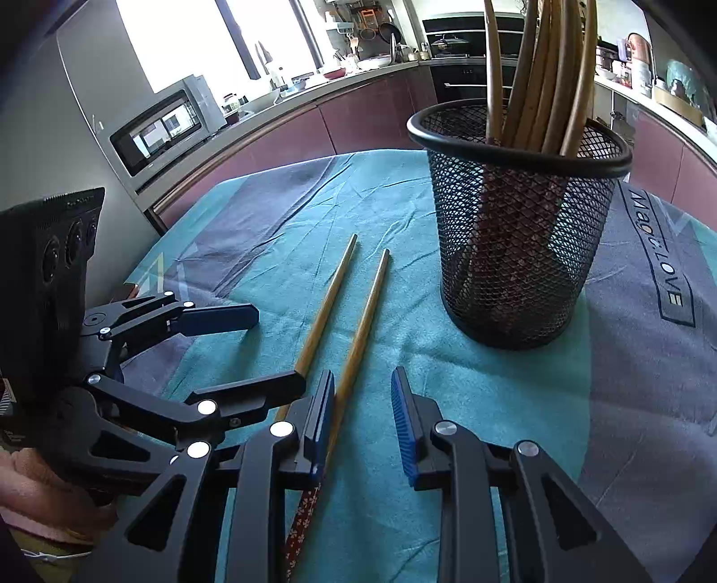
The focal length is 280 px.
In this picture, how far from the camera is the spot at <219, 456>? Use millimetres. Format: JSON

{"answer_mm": 69}

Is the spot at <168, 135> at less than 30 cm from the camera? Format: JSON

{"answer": false}

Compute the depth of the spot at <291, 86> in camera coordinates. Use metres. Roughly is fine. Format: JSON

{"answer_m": 1.15}

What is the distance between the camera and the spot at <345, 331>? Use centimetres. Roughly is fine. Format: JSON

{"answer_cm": 15}

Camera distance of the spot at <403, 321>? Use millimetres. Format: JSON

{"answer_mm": 148}

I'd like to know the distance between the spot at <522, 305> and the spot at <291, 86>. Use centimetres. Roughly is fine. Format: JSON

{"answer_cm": 171}

